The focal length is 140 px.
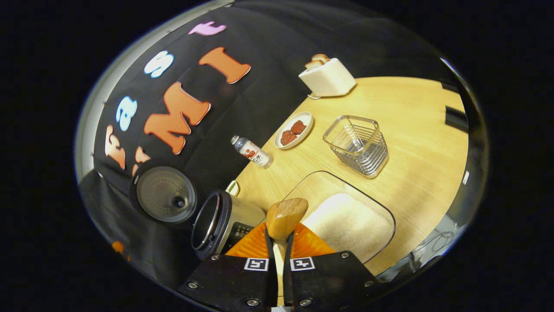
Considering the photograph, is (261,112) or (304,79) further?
(261,112)

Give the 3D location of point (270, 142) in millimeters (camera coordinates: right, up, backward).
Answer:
(-36, 108, -776)

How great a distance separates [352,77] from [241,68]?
57.3cm

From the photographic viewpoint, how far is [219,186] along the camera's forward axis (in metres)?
0.87

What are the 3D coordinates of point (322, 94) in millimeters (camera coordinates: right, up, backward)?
(204, 328, -531)

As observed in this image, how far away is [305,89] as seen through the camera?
75.5 centimetres

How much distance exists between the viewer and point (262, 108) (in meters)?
0.74

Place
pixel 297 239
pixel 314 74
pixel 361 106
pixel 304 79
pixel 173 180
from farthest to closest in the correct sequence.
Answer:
pixel 304 79
pixel 314 74
pixel 361 106
pixel 173 180
pixel 297 239

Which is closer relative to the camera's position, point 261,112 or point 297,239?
point 297,239

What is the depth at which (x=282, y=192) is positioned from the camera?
1.452 feet

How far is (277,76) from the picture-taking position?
0.67 meters

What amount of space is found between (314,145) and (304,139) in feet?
0.25

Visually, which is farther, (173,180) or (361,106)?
(361,106)

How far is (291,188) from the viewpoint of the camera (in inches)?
16.47

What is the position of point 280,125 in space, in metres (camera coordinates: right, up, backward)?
(0.021, 0.235, -0.818)

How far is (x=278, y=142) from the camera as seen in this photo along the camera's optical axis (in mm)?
642

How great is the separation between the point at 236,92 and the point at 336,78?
523mm

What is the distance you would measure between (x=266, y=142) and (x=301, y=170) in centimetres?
42.6

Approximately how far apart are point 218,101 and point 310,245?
78.7 centimetres

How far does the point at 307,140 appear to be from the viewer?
513 millimetres

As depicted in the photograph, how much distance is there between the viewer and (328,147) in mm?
406

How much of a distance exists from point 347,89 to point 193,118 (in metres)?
0.76

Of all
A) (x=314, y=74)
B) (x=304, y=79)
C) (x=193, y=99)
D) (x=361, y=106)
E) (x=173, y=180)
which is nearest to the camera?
(x=173, y=180)
